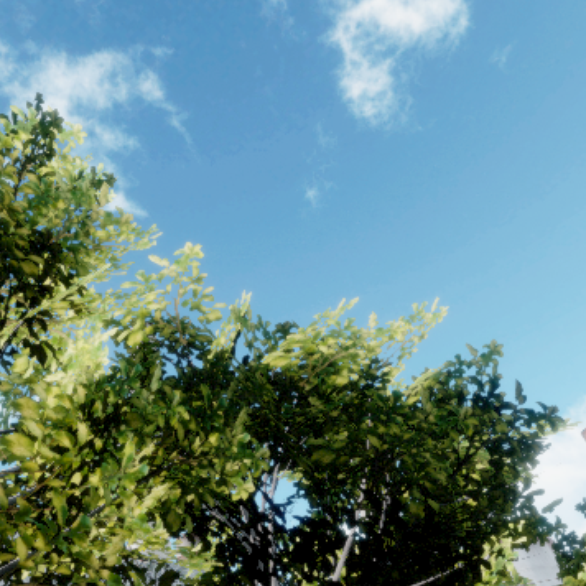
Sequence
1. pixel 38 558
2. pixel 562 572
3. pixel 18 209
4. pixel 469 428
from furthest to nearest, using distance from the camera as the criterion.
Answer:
1. pixel 562 572
2. pixel 469 428
3. pixel 18 209
4. pixel 38 558

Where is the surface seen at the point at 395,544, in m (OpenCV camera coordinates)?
(1.35, 3.43, 7.17)

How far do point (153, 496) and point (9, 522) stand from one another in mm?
1215

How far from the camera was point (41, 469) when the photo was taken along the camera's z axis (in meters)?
4.46

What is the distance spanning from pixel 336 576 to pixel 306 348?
281cm

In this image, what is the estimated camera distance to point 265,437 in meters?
6.38

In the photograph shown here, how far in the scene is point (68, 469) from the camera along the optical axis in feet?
13.3

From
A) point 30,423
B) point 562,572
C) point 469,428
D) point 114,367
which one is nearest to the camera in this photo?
point 30,423

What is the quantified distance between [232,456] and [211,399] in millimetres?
741

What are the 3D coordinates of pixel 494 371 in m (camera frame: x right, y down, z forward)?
(2.87, 1.19, 7.99)

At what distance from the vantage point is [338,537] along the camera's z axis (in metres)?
6.52

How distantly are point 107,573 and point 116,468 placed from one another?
38.5 inches

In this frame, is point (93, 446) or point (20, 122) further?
point (20, 122)

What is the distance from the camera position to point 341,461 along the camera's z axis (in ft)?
21.2

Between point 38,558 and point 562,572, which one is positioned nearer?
point 38,558

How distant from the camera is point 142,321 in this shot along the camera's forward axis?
257 inches

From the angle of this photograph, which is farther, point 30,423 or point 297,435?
point 297,435

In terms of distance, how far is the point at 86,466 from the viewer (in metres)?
4.12

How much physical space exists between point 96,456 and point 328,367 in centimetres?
394

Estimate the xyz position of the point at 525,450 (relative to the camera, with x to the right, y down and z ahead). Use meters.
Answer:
(3.07, 2.16, 7.37)

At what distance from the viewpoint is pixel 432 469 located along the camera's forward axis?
23.0 ft

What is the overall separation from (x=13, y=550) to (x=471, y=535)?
5807 millimetres

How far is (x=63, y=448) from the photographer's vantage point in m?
4.59
